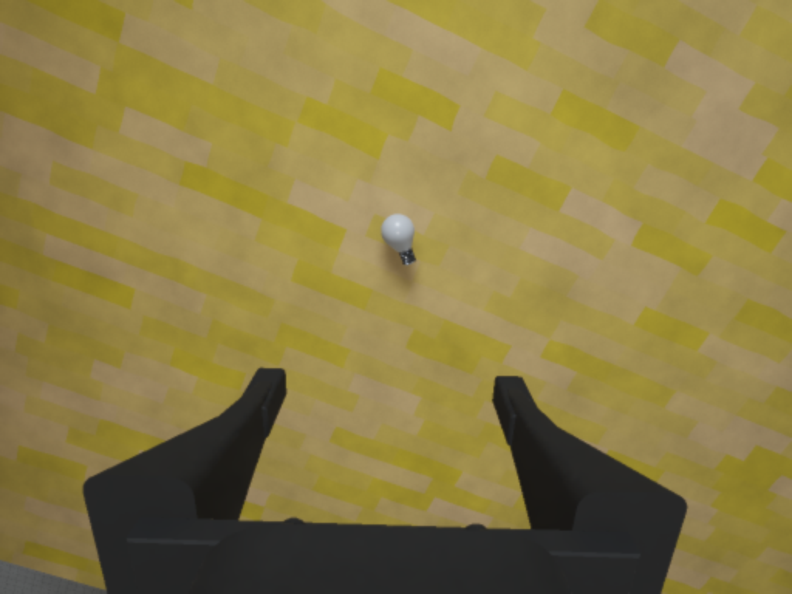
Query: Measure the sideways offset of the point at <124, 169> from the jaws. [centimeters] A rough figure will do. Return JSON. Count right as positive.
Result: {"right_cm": -21}
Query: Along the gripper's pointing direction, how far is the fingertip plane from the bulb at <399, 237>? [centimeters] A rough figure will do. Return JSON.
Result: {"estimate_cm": 20}
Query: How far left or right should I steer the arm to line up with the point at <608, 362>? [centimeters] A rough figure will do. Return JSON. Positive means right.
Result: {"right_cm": 19}
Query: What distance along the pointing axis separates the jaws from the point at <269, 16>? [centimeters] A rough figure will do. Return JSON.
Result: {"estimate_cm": 23}
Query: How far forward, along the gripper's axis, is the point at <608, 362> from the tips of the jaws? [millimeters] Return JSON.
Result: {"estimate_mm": 231}
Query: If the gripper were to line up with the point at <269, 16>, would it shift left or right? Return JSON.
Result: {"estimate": "left"}
